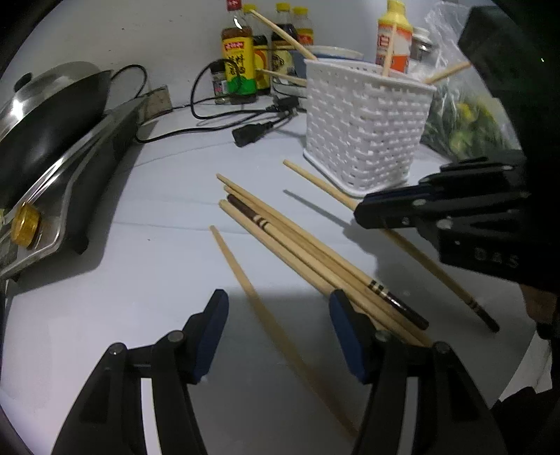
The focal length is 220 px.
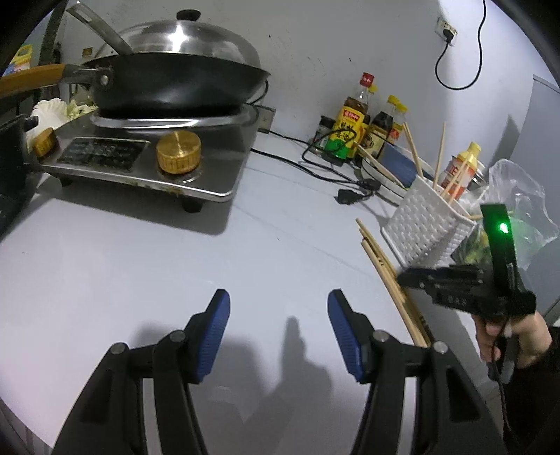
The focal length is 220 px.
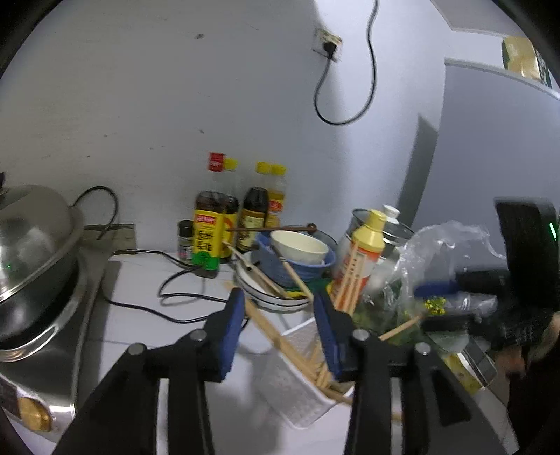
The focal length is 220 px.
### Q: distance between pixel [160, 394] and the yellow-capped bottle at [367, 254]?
It comes to 35.4 cm.

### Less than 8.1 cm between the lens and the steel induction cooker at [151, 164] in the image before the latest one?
no

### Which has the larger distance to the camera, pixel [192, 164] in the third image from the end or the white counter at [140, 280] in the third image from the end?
The farther one is pixel [192, 164] in the third image from the end.

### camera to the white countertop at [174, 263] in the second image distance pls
Approximately 18.0 cm.

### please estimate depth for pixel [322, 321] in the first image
Estimated at 12.7 cm.

